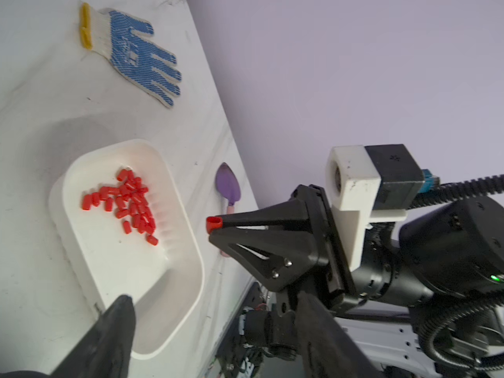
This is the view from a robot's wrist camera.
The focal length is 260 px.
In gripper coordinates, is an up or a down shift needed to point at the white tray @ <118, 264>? down
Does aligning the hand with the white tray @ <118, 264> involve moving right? no
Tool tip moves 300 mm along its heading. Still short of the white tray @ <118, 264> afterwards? no
